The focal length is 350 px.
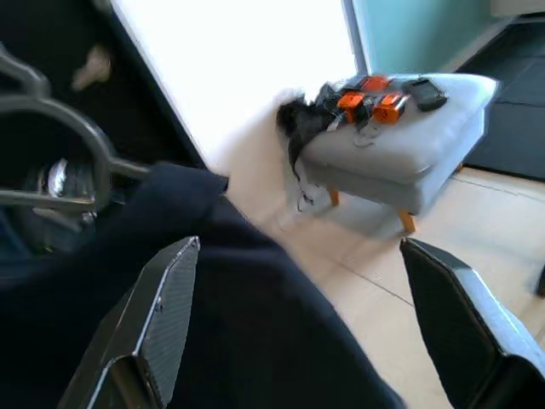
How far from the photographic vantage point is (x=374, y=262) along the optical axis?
1.12 m

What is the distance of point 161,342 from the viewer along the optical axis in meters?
0.07

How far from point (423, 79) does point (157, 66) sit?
83.9cm

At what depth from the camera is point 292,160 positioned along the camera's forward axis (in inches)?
46.49

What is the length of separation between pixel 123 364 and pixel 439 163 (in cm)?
102.2

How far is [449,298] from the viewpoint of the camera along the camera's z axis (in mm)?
83

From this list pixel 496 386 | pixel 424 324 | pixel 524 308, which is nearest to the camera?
pixel 496 386

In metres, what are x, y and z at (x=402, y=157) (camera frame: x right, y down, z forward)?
(0.353, -0.117, 0.926)

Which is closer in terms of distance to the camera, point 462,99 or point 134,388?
point 134,388

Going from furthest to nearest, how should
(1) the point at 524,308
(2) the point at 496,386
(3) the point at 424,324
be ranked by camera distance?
(1) the point at 524,308
(3) the point at 424,324
(2) the point at 496,386

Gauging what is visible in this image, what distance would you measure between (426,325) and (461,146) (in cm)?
109.0

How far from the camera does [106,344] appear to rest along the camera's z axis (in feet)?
0.23

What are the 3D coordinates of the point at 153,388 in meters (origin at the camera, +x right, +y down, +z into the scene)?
(-0.024, 0.039, 0.070)

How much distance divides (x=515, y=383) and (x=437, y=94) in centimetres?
111.5

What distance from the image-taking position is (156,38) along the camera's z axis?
975 mm

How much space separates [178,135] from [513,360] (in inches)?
41.88

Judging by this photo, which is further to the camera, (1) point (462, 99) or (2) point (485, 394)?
(1) point (462, 99)

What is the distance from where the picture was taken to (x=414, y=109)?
1.05m

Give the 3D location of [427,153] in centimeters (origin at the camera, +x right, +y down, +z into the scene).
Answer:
(41.6, -12.5, 91.5)

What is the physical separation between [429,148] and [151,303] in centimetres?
97.3

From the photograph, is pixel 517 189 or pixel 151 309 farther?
pixel 517 189

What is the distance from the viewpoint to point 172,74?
1.02 metres

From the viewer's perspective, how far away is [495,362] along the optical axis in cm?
6.7
